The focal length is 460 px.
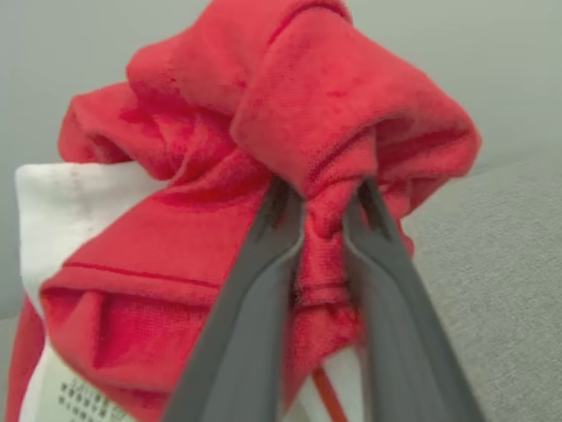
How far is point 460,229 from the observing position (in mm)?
365

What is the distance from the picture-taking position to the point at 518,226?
36.1 cm

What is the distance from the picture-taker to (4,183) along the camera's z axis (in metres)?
0.518

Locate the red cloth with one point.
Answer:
[289, 136]

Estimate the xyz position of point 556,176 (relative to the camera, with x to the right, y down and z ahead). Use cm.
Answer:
(26.2, -3.2, 41.5)

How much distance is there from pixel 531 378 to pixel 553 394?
0.50 inches

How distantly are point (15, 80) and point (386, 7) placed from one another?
1.387 ft

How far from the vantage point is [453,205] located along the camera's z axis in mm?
392

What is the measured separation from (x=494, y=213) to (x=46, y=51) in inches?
17.68

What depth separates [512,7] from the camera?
23.30 inches

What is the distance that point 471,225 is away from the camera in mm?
368

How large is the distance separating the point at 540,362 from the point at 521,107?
22.49 inches

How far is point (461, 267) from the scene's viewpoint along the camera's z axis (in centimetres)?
33.1

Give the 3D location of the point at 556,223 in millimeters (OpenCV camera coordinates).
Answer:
(226, 11, 362)

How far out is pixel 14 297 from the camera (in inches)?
24.01
